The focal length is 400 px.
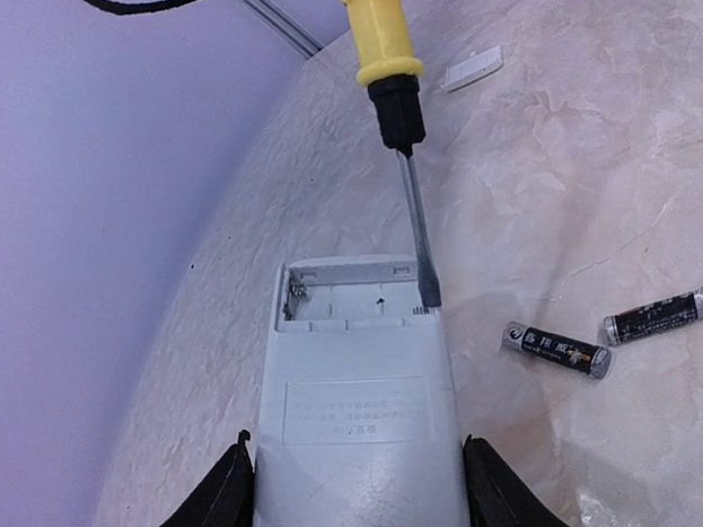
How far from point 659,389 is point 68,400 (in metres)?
0.622

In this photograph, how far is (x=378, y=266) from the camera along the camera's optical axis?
13.7 centimetres

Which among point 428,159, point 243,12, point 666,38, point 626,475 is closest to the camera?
point 626,475

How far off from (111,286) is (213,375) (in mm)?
297

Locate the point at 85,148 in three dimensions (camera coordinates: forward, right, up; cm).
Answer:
(47.9, -39.1, 16.9)

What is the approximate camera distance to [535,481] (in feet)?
0.364

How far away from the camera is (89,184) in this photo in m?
0.484

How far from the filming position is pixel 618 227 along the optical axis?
0.133m

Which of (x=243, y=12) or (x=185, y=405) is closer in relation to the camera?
(x=185, y=405)

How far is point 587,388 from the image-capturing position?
115mm

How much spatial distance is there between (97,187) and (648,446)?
633mm

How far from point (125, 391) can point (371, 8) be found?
0.584m

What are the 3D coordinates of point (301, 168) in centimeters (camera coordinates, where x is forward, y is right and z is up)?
(40.0, -5.1, 9.7)

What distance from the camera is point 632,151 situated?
0.460ft

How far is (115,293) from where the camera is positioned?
1.650 feet

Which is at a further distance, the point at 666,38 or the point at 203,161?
the point at 203,161

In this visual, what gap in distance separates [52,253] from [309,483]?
1.789ft

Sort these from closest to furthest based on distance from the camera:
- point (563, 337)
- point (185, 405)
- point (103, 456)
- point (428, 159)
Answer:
point (563, 337) → point (428, 159) → point (185, 405) → point (103, 456)

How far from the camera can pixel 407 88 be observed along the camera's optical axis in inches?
3.84

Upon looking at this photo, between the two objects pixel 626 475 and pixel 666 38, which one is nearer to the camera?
pixel 626 475

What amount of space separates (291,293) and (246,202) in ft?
1.227

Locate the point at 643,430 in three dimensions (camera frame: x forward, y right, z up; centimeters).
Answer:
(9.3, 9.1, -5.2)

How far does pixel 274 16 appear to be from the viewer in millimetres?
685
